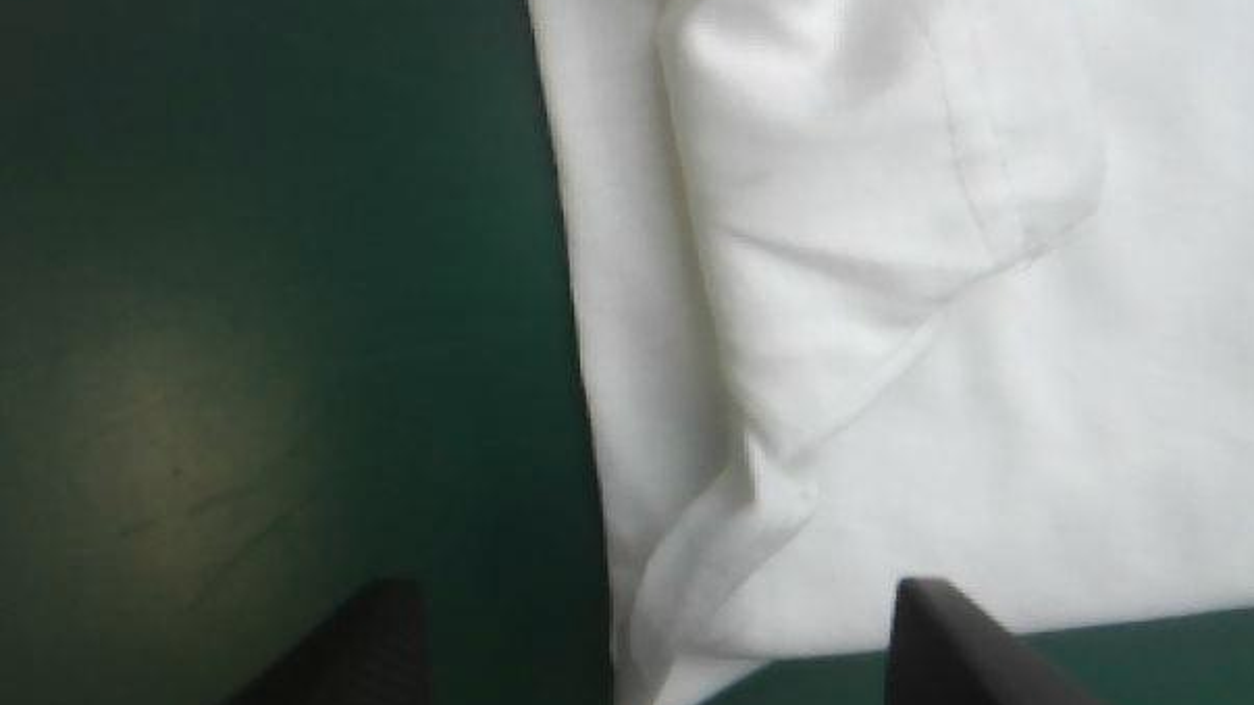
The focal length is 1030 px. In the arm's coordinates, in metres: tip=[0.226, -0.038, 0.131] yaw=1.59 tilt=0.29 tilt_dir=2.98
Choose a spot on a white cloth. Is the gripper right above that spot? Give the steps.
White cloth: at (949, 219)
Going straight down, the gripper lands at: (648, 542)
Offset right in the picture ≈ 0.042 m
Offset up in the picture ≈ 0.051 m
Picture right, in the arm's axes = (cos(yaw), sin(yaw)) = (cos(1.59), sin(1.59)) = (-0.019, 1.000)
Picture up, in the arm's axes = (-sin(yaw), cos(yaw)) = (-1.000, -0.019)
Move = offset right × picture right + offset up × picture up = 0.042 × (-0.019, 1.000) + 0.051 × (-1.000, -0.019) = (-0.052, 0.041) m
Target = tip + move = (0.226, -0.038) + (-0.052, 0.041) = (0.174, 0.003) m
Distance to move = √((-0.052)² + 0.041²) = 0.066 m
Lined up (within 0.02 m)? 0.066 ≥ 0.02, so no
